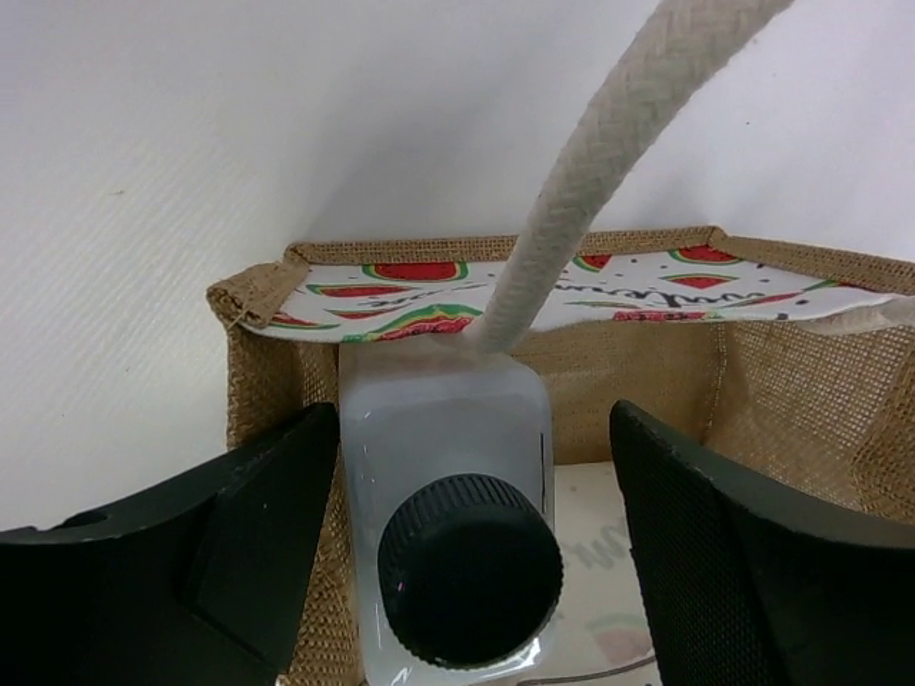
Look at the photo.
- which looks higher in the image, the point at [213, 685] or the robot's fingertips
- The robot's fingertips
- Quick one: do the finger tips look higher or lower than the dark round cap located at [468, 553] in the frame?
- Higher
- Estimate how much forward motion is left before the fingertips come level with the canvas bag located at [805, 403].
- 3.9 cm
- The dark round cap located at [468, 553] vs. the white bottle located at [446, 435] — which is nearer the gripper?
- The white bottle
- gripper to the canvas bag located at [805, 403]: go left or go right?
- Right
